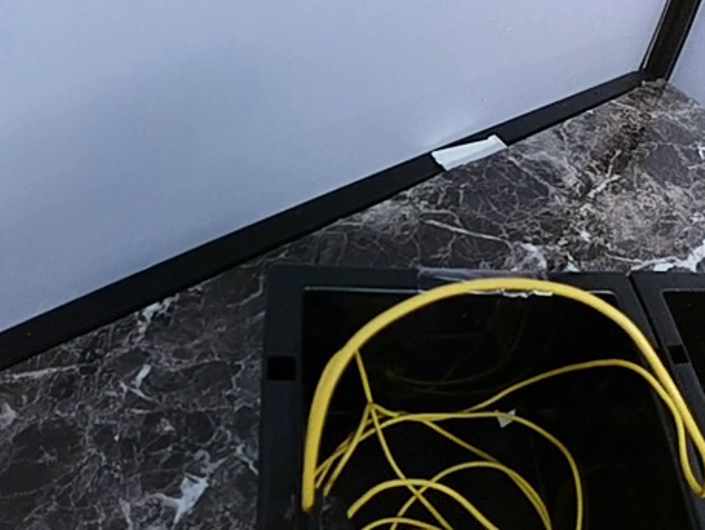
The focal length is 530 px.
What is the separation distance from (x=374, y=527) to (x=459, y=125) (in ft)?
0.931

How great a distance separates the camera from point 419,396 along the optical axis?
188 millimetres

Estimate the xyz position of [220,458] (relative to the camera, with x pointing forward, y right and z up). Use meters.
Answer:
(0.186, -0.048, -0.073)

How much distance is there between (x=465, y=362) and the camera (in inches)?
6.88

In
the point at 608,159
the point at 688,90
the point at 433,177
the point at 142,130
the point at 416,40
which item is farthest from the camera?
the point at 688,90

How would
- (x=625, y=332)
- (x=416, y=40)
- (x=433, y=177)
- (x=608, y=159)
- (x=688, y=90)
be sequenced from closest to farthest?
1. (x=625, y=332)
2. (x=416, y=40)
3. (x=433, y=177)
4. (x=608, y=159)
5. (x=688, y=90)

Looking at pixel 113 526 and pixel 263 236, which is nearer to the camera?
pixel 113 526

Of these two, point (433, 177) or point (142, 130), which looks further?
point (433, 177)

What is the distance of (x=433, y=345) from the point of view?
0.546 feet

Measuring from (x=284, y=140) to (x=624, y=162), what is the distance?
258mm

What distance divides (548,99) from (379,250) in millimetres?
268

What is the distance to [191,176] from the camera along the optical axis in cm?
24.4

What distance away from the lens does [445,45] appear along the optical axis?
30.0 centimetres

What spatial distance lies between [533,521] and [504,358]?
0.222 ft

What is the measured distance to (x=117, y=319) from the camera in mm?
237

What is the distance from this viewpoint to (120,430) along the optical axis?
0.607ft

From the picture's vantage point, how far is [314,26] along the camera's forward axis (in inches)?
9.10

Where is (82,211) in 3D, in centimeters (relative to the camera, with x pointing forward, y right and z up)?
(21.5, -12.1, 2.3)

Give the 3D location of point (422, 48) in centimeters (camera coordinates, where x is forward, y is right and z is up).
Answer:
(28.8, 4.3, 12.5)

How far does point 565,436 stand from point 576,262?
12.5 cm

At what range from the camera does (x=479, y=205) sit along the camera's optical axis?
301mm

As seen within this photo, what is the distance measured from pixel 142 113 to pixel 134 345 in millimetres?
100
